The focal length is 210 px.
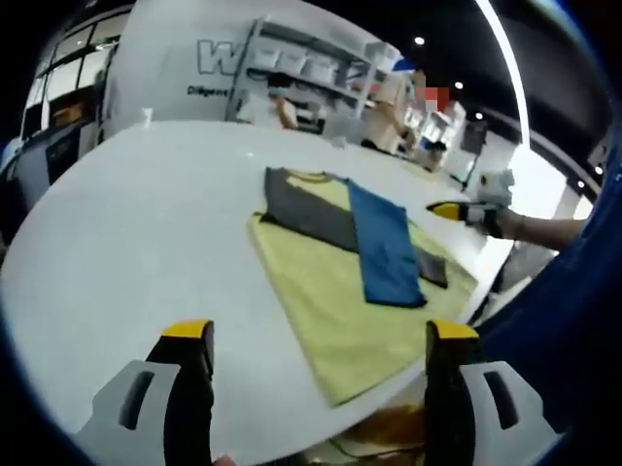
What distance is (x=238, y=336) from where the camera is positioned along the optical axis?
5.73 inches

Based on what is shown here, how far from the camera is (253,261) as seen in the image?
0.219m

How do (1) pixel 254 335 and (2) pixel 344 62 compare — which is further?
(2) pixel 344 62

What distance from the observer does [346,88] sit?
2.495 m

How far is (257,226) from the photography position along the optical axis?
0.262 metres

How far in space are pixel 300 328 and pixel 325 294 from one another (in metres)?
0.050

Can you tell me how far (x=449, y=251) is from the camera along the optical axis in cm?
39.5

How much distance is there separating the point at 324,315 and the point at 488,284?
0.409m

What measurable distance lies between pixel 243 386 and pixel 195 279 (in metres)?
0.111

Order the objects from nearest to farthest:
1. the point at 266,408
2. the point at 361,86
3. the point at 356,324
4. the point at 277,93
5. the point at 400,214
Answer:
the point at 266,408, the point at 356,324, the point at 400,214, the point at 277,93, the point at 361,86

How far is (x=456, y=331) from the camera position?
8.1cm

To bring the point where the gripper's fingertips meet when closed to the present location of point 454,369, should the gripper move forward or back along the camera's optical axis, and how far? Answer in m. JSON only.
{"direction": "back", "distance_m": 0.070}

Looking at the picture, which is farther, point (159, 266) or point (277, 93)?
point (277, 93)

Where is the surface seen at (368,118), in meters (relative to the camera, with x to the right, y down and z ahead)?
(0.431, -0.937, 1.468)

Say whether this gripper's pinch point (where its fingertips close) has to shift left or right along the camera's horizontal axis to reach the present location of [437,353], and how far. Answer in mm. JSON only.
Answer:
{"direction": "right", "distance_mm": 60}

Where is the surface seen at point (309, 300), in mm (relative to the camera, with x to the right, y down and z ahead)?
(-6, 66, 197)

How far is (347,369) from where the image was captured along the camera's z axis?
14.6 cm

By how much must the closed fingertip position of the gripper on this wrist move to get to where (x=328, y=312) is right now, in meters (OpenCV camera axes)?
(0.014, 0.026, 0.068)

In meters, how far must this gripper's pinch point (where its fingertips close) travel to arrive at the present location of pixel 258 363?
0.065

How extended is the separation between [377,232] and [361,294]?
0.155m

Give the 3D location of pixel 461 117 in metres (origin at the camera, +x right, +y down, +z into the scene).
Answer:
(3.512, -2.801, 3.502)

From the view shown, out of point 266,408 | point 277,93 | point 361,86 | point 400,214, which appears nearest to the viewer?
point 266,408

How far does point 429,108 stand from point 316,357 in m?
4.136

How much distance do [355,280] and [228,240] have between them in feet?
0.520

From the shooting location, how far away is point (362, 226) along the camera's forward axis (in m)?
0.350

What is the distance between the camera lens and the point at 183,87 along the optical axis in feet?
5.405

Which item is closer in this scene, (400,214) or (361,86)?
(400,214)
